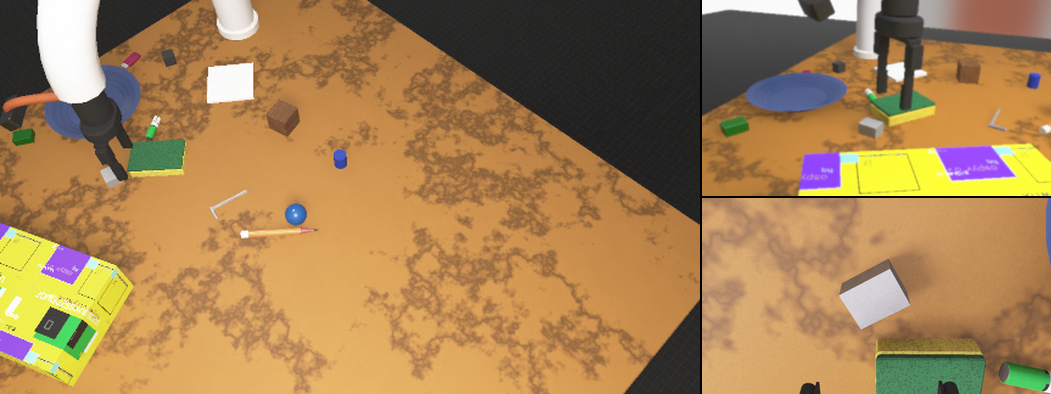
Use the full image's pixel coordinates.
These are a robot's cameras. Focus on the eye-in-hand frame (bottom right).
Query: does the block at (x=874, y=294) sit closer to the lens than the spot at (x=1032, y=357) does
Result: Yes.
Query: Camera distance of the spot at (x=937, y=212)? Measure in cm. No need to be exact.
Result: 19 centimetres.
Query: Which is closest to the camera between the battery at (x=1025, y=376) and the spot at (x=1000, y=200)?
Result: The spot at (x=1000, y=200).
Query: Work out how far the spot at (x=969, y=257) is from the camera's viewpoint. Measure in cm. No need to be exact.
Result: 20 centimetres.
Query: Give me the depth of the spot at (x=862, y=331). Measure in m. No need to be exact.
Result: 0.22 metres.
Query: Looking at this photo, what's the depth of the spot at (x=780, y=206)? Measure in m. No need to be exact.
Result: 0.18 metres.
